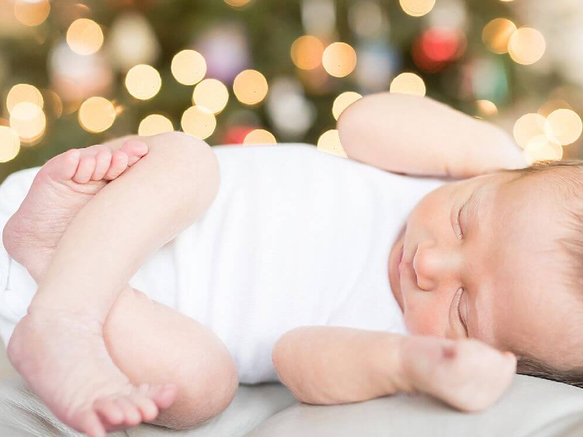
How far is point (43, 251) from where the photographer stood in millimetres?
910

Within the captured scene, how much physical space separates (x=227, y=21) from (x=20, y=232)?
5.08ft

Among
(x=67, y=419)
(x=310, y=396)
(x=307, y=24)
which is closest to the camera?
(x=67, y=419)

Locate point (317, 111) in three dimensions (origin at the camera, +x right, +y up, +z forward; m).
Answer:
(0.08, 0.34, 2.41)

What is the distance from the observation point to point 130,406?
0.70 m

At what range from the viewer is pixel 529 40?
2.47 meters

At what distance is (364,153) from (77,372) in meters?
0.59

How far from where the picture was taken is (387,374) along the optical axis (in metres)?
0.76

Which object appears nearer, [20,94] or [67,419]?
[67,419]

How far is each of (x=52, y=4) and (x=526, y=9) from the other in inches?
61.0

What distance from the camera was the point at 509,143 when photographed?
1175 millimetres

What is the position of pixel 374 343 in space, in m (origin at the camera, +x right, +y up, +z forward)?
(0.09, -0.13, 0.79)

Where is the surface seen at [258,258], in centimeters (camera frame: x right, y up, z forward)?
(-4, -5, 102)

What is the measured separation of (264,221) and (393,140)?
0.24 metres

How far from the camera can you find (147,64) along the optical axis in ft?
8.12

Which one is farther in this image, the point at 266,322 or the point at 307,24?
the point at 307,24

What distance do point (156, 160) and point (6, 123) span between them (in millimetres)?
1838

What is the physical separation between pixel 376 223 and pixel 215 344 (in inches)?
12.6

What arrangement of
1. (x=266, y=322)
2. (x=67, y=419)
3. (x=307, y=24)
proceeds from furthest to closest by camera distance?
(x=307, y=24) → (x=266, y=322) → (x=67, y=419)

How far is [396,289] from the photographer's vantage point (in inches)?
41.1

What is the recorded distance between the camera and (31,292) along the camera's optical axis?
0.97 metres

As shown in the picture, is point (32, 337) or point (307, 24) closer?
point (32, 337)

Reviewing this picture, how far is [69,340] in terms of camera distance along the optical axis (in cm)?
77
